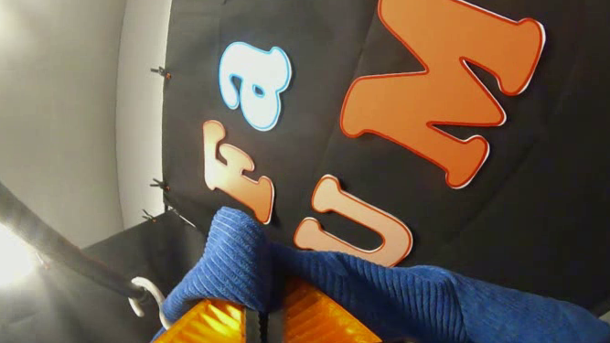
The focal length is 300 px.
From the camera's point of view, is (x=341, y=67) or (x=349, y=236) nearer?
(x=341, y=67)

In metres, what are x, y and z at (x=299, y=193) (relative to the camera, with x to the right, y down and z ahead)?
(-0.013, 0.065, 0.755)

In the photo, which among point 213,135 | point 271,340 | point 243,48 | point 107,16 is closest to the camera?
point 271,340

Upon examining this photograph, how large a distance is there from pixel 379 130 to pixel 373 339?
1.790ft

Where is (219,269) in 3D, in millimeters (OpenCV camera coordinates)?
(-37, 51, 121)

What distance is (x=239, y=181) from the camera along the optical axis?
858 mm

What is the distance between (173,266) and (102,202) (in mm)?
1205

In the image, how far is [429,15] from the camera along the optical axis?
1.427 ft

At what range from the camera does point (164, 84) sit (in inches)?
37.00

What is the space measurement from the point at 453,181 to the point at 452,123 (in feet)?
0.43

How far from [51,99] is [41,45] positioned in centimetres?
36.7

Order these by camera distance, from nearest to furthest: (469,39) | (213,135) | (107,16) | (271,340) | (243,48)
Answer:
(271,340), (469,39), (243,48), (213,135), (107,16)

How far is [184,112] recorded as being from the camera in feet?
3.04

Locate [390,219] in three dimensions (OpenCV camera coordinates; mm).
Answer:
(202, 127, 655)

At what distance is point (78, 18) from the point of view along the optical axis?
996 millimetres

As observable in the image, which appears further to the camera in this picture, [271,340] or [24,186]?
[24,186]

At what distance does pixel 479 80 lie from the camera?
17.50 inches

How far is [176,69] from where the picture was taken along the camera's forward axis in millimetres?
877

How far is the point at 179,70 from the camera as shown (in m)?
0.87

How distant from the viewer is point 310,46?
60.0 cm

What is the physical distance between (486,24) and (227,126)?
0.74m

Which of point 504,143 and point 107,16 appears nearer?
point 504,143

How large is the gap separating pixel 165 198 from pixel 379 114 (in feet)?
3.08
